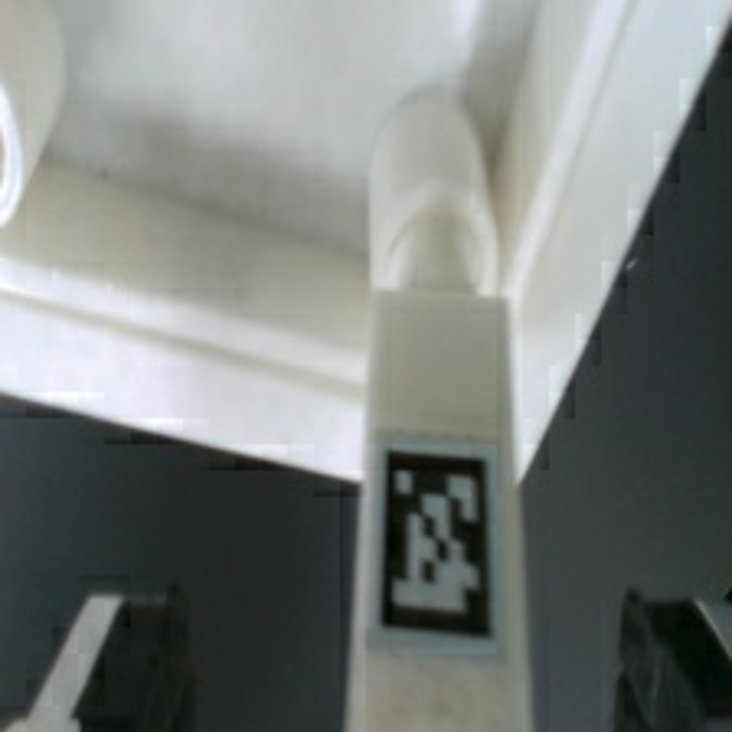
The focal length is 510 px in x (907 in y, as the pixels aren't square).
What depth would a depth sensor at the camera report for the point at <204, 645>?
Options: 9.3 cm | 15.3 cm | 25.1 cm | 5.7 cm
25.1 cm
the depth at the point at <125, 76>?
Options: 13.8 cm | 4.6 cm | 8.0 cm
13.8 cm
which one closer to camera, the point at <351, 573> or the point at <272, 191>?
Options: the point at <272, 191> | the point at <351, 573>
the point at <272, 191>
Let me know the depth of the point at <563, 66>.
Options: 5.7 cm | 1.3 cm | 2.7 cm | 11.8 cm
11.8 cm
